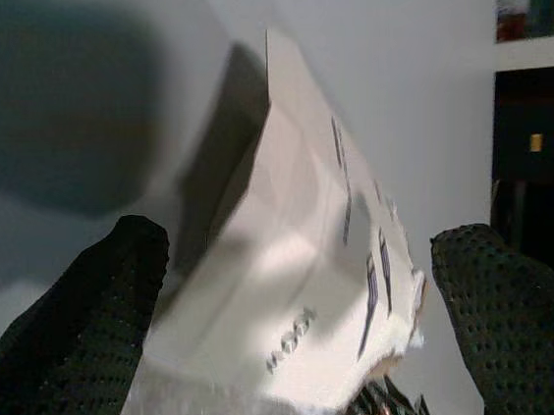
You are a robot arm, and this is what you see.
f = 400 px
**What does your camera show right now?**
A crumpled white paper-like package with dark printed markings lies on a pale surface between two black textured gripper fingers.

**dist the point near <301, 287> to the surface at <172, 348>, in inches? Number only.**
1.4

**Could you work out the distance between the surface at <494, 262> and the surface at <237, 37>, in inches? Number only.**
3.7

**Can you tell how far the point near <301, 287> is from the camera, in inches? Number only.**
4.3

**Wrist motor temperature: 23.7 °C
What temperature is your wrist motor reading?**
23.7 °C

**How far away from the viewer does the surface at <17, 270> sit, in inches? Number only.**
3.3

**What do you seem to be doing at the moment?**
I seem to be reaching to grasp the item between my gripper fingers.

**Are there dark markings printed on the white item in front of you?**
Yes, it has dark printed markings.

